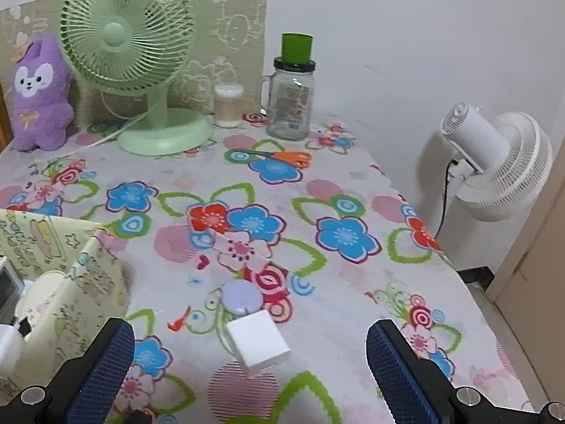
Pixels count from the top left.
To start with the rightmost of the two items in the image, which should the arm pick up, the green fan seen at x=128, y=36 or the lilac round disc? -> The lilac round disc.
If the arm must grab whichever item is horizontally nearer the left edge of the image, which does it take, the purple plush or the lilac round disc? -> The purple plush.
If you nudge a selection box from the green lid to the green fan seen at x=128, y=36 on this image using arrow keys, do you press left or right? -> Left.
Of right or left, which half of the picture lacks the part of the box seen at x=93, y=280? -> Right.
For a person standing opposite the camera and facing it, which side of the white charger cube seen at x=256, y=343 is the white fan seen at x=497, y=161 on from their point of view, right or left? -> Left.
Sweeping the white charger cube seen at x=256, y=343 farther from the white fan seen at x=497, y=161: fingers go on which side of the white charger cube seen at x=256, y=343, right or left, in the camera view? -> Right.
